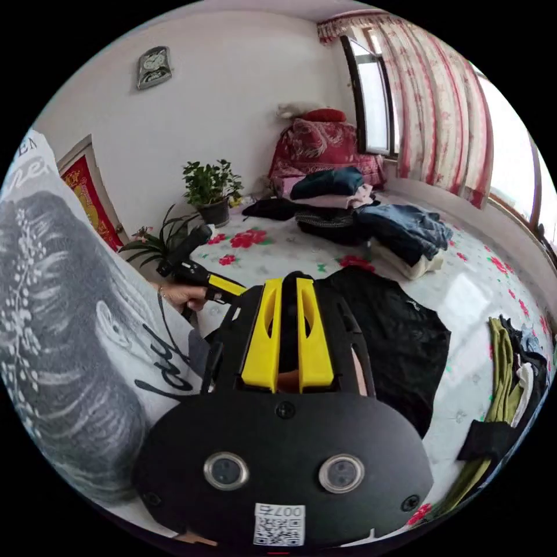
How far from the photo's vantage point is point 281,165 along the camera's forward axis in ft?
3.780

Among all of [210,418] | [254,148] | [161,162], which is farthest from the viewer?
[254,148]

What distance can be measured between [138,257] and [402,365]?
1713 mm

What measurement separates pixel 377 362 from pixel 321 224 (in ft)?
1.763

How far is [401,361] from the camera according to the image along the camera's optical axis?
0.277 metres

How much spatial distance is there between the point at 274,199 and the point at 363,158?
951 mm

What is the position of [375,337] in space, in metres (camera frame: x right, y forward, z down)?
(0.229, 0.334, 0.127)

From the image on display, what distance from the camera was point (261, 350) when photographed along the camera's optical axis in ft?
0.228

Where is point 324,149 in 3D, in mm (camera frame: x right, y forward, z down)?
(328, 910, -958)

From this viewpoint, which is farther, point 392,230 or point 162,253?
point 162,253

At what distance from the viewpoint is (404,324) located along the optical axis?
1.124 feet

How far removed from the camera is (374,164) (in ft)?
3.680

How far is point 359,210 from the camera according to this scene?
1.702ft

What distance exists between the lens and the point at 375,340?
1.075 feet

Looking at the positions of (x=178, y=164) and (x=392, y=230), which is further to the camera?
(x=178, y=164)

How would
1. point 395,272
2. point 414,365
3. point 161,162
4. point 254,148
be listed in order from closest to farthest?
1. point 414,365
2. point 395,272
3. point 161,162
4. point 254,148

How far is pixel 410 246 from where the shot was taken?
401 mm

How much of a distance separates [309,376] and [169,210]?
1371 mm

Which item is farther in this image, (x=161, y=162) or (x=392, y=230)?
(x=161, y=162)

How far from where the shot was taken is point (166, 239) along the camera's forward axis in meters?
1.100

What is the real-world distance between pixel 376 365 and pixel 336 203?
0.501m

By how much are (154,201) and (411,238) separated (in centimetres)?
153.3

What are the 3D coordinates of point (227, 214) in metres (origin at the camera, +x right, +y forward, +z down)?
(-0.311, 0.910, -0.417)
